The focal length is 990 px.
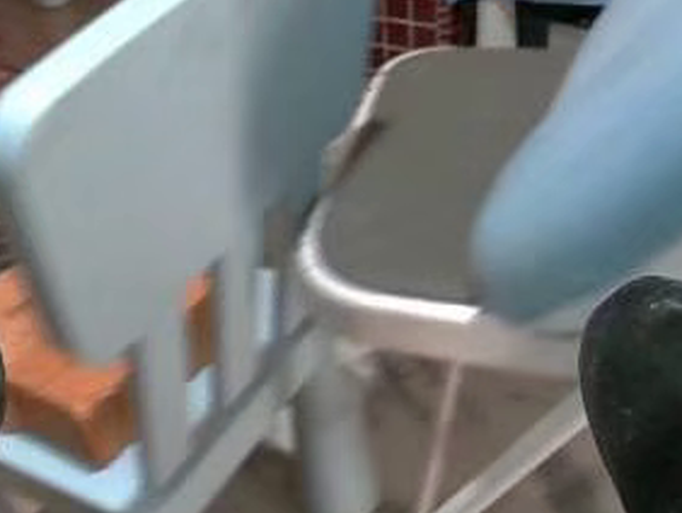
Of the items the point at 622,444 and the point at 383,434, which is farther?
the point at 383,434

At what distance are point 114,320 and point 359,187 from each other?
26.1 cm

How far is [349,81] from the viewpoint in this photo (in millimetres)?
707

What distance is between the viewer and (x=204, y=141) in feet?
1.81

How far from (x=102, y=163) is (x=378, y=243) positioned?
0.818ft

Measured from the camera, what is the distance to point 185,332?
61.7 centimetres

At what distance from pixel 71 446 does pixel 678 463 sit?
0.68 meters

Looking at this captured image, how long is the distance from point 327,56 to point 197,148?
147 millimetres

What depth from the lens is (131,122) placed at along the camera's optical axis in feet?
1.60

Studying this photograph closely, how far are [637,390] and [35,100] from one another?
1.267 ft

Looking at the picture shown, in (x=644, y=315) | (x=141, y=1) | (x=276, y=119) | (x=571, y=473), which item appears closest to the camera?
(x=644, y=315)

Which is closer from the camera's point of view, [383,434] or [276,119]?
[276,119]

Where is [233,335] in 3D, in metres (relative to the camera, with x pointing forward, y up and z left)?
(0.697, -0.056, 0.077)

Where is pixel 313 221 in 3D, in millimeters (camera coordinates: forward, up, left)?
(704, 25, 21)

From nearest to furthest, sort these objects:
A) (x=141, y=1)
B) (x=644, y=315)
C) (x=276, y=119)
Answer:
(x=644, y=315), (x=141, y=1), (x=276, y=119)

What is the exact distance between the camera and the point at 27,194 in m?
0.43

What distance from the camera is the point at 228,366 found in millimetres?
709

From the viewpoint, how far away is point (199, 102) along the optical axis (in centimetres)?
53.8

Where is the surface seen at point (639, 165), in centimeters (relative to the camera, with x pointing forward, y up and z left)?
(48.5, 4.2, -14.0)

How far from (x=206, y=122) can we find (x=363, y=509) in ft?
1.72

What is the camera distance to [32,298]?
47.3 centimetres

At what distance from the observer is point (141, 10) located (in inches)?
19.26
